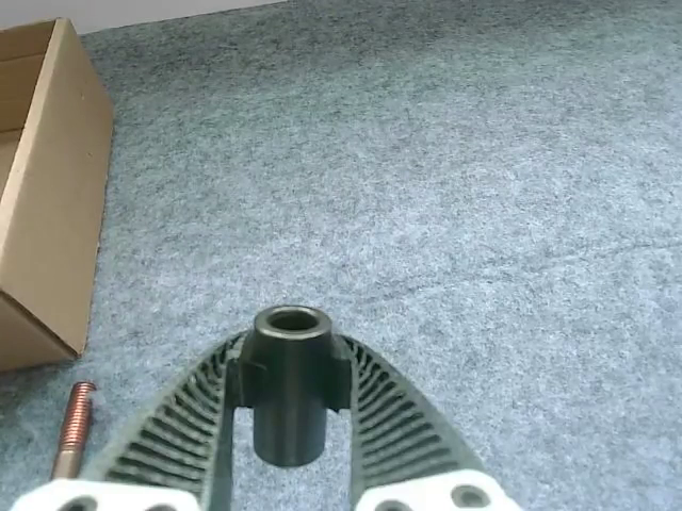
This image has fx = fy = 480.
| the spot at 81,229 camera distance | 24 centimeters |
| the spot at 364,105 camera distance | 31 centimeters |
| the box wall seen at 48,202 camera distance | 21 centimeters |
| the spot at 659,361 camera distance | 20 centimeters |
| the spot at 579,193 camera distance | 26 centimeters |
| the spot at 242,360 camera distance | 11 centimeters |
